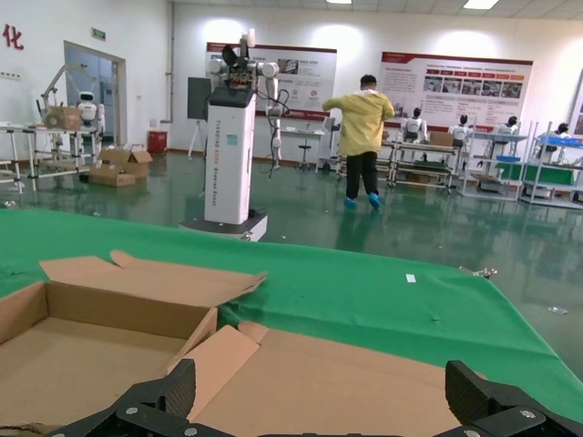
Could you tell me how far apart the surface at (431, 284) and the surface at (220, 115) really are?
My estimate is 2.10 m.
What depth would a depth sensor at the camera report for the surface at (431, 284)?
Estimated at 0.69 m.
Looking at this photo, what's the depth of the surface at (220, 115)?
It's about 2.45 m away.
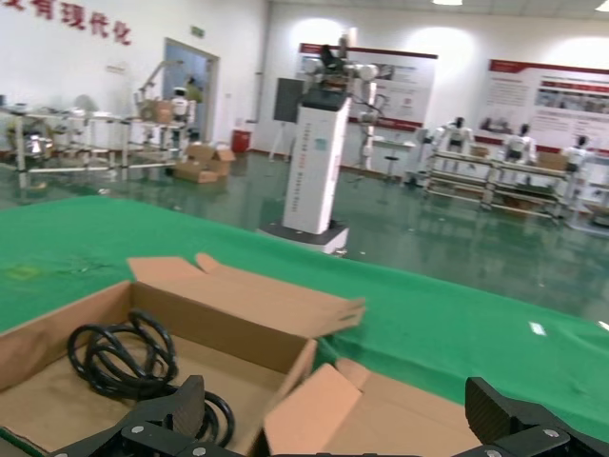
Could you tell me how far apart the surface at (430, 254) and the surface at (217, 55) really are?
My estimate is 5.04 m.
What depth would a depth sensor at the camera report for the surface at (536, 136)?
Estimated at 5.94 m.
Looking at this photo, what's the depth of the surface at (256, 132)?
It's about 7.35 m away.
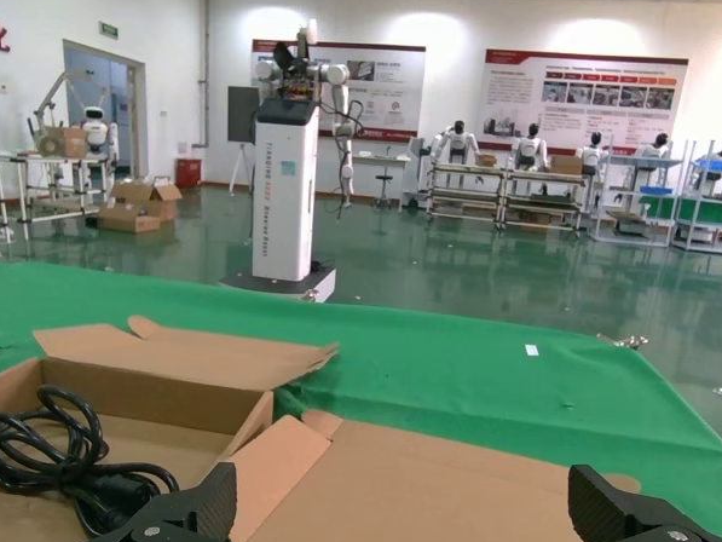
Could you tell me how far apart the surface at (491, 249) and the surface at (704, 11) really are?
My estimate is 4.23 m.
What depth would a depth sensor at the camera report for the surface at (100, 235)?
Estimated at 4.45 m.
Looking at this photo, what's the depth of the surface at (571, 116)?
It's about 6.23 m away.
